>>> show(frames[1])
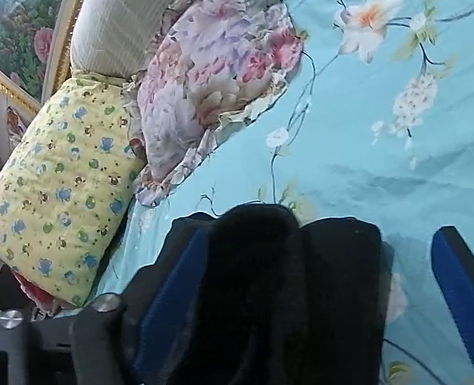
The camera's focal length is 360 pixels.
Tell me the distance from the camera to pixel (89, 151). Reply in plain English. From where the picture was taken, pixel (89, 151) is about 30.6 inches away.
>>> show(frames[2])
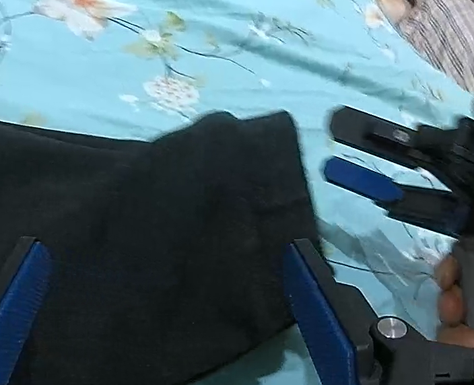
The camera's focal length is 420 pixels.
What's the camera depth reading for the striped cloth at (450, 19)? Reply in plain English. The striped cloth at (450, 19) appears at a camera distance of 52.7 inches.
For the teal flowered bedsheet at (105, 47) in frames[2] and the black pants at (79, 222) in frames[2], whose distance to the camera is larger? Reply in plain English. For the teal flowered bedsheet at (105, 47) in frames[2] versus the black pants at (79, 222) in frames[2], the deeper object is the teal flowered bedsheet.
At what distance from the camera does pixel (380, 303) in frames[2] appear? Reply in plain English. The picture puts pixel (380, 303) in frames[2] at a depth of 11.0 inches.
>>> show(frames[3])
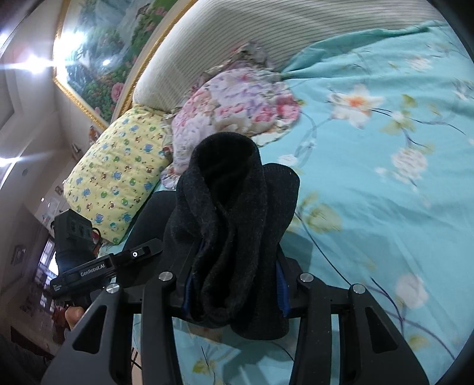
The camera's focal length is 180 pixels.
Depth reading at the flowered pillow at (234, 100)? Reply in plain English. Measured from the camera, the flowered pillow at (234, 100) is 15.3 inches away.
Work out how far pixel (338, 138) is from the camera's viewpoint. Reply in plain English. The distance from the camera to pixel (338, 138) is 9.1 inches.
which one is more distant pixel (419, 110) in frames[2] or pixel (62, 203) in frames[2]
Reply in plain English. Looking at pixel (419, 110) in frames[2] and pixel (62, 203) in frames[2], the one further back is pixel (419, 110) in frames[2].
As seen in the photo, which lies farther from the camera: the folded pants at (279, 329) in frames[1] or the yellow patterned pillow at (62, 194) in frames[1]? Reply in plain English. Between the folded pants at (279, 329) in frames[1] and the yellow patterned pillow at (62, 194) in frames[1], the object deeper in the scene is the yellow patterned pillow.
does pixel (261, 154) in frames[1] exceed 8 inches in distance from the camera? Yes.
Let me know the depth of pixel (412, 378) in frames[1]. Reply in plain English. Pixel (412, 378) in frames[1] appears at a camera distance of 5.2 inches.
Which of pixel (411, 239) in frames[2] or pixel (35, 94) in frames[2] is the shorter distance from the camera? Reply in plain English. When pixel (411, 239) in frames[2] and pixel (35, 94) in frames[2] are compared by distance to the camera, the closer is pixel (35, 94) in frames[2].
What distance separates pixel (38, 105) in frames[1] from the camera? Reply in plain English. Pixel (38, 105) in frames[1] is at a depth of 59.6 inches.
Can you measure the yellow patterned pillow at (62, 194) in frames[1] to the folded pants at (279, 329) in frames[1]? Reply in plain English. distance from the yellow patterned pillow at (62, 194) in frames[1] to the folded pants at (279, 329) in frames[1] is roughly 28.8 inches
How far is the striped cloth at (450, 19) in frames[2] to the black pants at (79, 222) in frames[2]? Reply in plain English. The distance separating the striped cloth at (450, 19) in frames[2] and the black pants at (79, 222) in frames[2] is roughly 63.5 inches.
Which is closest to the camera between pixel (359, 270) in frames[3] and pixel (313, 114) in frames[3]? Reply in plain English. Between pixel (313, 114) in frames[3] and pixel (359, 270) in frames[3], the nearer to the camera turns out to be pixel (359, 270) in frames[3].
